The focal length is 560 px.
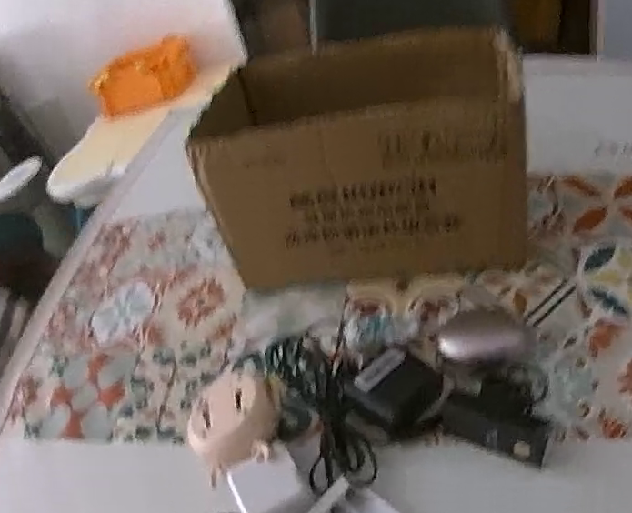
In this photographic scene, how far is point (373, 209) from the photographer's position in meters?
0.40

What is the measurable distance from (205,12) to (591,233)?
156.1 cm

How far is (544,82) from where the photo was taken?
656 mm

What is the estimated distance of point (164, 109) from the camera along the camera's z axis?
1607mm

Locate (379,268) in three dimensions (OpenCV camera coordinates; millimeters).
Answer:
(49, 10, 435)

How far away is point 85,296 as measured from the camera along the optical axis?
569 millimetres

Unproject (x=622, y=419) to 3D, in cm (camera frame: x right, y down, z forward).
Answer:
(19.1, 9.8, 30.2)

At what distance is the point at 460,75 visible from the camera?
457mm

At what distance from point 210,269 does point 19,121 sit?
1659 mm

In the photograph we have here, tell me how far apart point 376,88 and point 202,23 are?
55.77 inches

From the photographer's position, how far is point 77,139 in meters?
2.05

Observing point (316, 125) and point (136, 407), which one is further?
point (136, 407)

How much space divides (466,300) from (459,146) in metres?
0.12

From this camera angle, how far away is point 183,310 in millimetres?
498

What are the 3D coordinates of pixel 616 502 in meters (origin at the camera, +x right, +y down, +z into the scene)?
(0.170, 0.137, 0.264)

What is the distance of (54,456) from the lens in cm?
41.9

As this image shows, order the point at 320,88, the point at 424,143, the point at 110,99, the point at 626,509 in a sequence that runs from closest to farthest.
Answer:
1. the point at 626,509
2. the point at 424,143
3. the point at 320,88
4. the point at 110,99

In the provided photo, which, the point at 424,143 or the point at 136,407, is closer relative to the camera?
the point at 424,143

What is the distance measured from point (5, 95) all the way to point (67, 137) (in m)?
0.35

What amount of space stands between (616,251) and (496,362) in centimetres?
16.2

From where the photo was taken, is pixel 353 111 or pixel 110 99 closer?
pixel 353 111

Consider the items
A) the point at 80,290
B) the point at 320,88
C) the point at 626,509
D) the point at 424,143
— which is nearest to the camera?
the point at 626,509

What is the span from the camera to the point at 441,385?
0.35 meters
